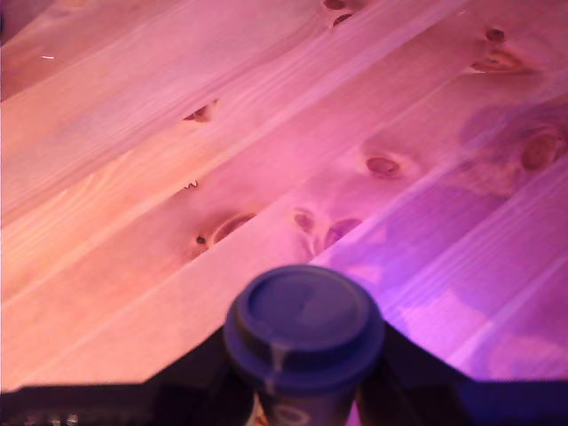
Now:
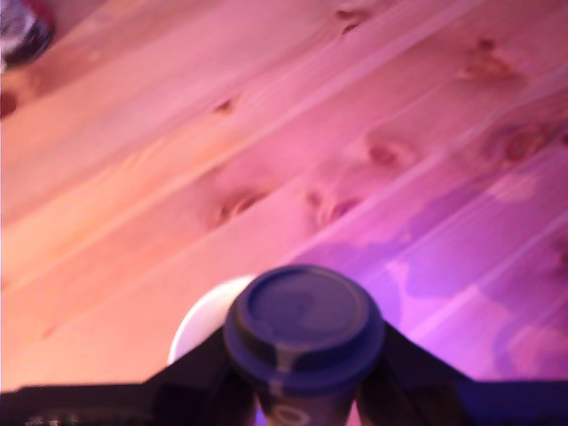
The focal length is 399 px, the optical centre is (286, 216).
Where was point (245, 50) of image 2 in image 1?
[222, 47]
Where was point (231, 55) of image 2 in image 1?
[205, 53]
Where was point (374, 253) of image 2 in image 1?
[376, 283]
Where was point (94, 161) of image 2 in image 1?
[48, 183]
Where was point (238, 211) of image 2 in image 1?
[217, 238]
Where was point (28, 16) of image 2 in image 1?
out of view
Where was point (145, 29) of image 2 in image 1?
[106, 26]
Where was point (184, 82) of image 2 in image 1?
[151, 86]
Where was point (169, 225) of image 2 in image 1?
[137, 257]
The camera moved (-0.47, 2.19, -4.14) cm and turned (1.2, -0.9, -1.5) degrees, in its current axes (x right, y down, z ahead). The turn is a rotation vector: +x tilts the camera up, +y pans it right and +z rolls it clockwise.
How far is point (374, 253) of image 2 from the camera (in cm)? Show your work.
In image 1: (376, 283)
Lens distortion: small
Without the rotation = (376, 283) rotated by (-1.2, 0.9, 1.5) degrees = (381, 294)
Parallax in y = 294 − 253 = 41 px
Pixels from centre = 294 − 216 = 78 px
Depth = (focal length × move down − pixels from centre × move ahead) / parallax = (399 × 2.19 − 78 × (-4.14)) / 41 = (873.81 − (-322.92)) / 41 = 1196.73 / 41 = 29.2 cm
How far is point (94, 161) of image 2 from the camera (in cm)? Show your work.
In image 1: (48, 183)
Lens distortion: small
Without the rotation = (48, 183) rotated by (-1.2, 0.9, 1.5) degrees = (58, 186)
Parallax in x = 58 − 94 = -36 px
Pixels from centre = 58 − 286 = -228 px
Depth = (focal length × move right − pixels from centre × move ahead) / parallax = (399 × (-0.47) − (-228) × (-4.14)) / (-36) = (-187.53 − 943.92) / (-36) = -1131.45 / (-36) = 31.4 cm
